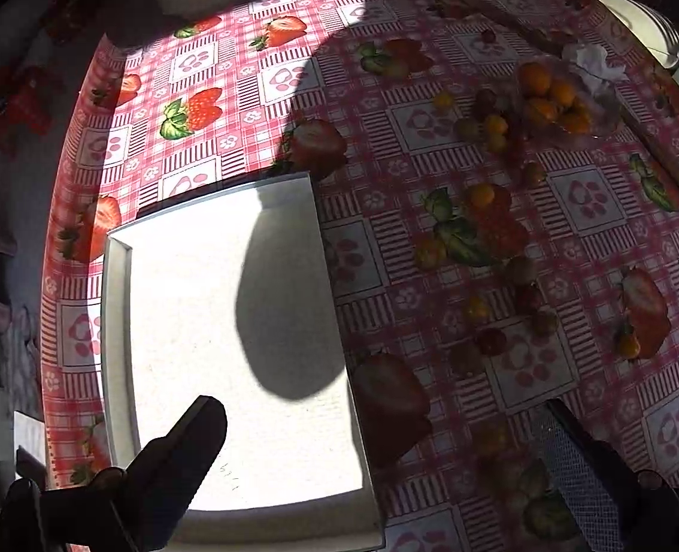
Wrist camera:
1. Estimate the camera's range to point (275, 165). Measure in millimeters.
348 mm
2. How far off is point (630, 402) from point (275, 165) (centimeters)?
39.5 cm
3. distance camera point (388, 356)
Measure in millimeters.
274 mm
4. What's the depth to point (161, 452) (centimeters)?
7.7 cm
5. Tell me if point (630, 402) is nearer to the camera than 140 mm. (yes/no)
No
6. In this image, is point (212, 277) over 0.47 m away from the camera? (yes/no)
No
